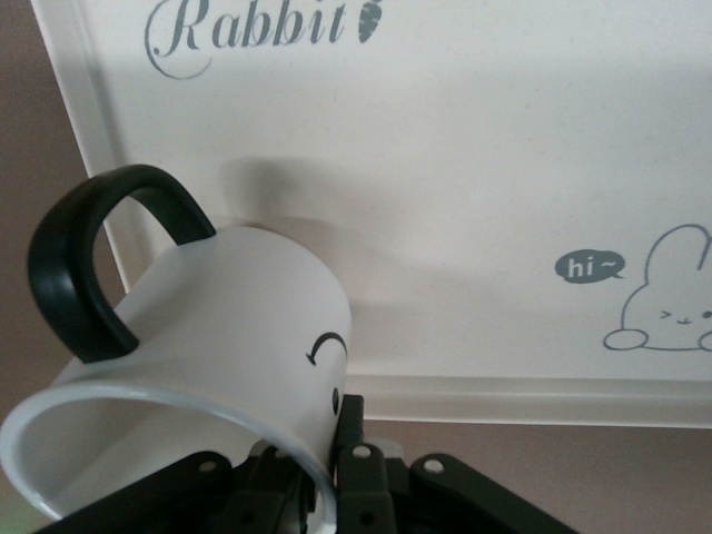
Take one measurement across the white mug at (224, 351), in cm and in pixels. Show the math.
Real span: about 8.4 cm
Edges: (63, 339), (345, 360)
Span in the image = sqrt((345 - 63)^2 + (360 - 339)^2) = 283 px
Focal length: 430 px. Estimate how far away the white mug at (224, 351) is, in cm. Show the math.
Depth = focal length * real span / span in the image = 430 * 8.4 / 283 = 12.8 cm
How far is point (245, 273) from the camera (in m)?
0.14
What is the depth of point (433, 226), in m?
0.18
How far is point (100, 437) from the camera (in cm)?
14.4
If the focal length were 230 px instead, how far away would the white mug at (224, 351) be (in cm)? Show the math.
Depth = focal length * real span / span in the image = 230 * 8.4 / 283 = 6.8 cm
